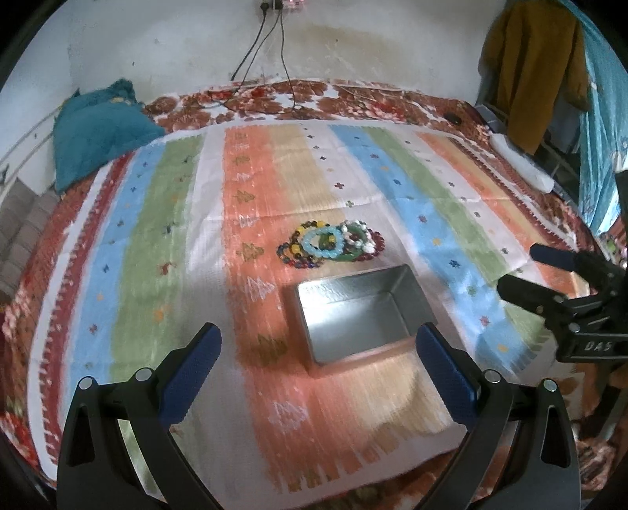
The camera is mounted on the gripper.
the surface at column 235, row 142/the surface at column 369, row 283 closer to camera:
The surface at column 369, row 283.
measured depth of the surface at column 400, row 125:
77.9 cm.
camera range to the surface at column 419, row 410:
22.2 cm.
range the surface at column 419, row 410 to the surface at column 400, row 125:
90.3 cm.
